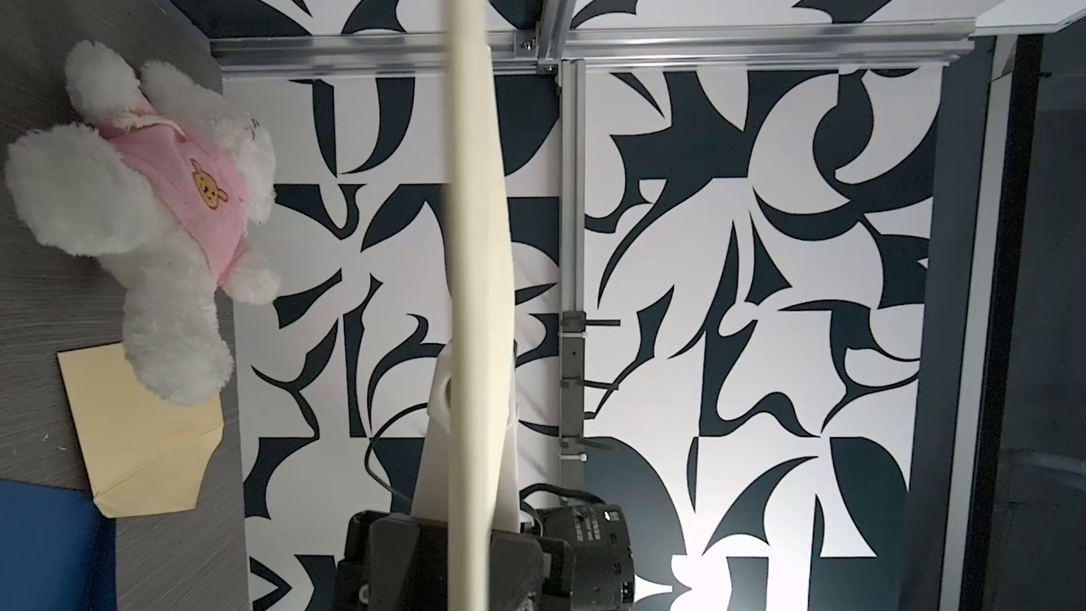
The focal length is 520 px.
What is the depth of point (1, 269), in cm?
35.1
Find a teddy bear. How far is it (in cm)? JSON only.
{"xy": [143, 186], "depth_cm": 37.1}
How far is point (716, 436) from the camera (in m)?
0.739
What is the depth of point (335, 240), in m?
0.731
